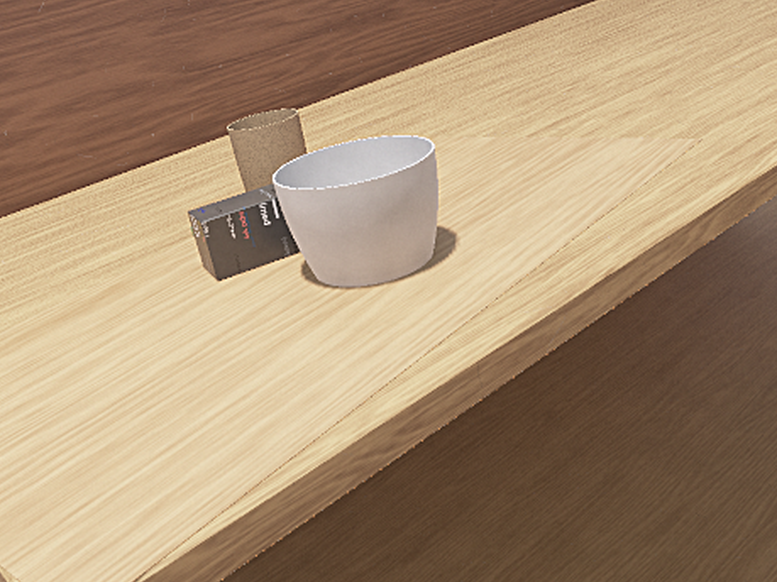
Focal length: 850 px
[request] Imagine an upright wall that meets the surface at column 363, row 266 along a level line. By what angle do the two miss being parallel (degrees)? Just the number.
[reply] 16
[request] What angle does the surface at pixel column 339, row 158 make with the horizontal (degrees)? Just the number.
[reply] 87
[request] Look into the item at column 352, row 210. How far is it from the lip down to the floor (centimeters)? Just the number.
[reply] 8.0
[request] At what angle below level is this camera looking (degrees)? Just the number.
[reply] 24
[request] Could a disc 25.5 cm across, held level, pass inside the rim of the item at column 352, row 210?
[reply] No.
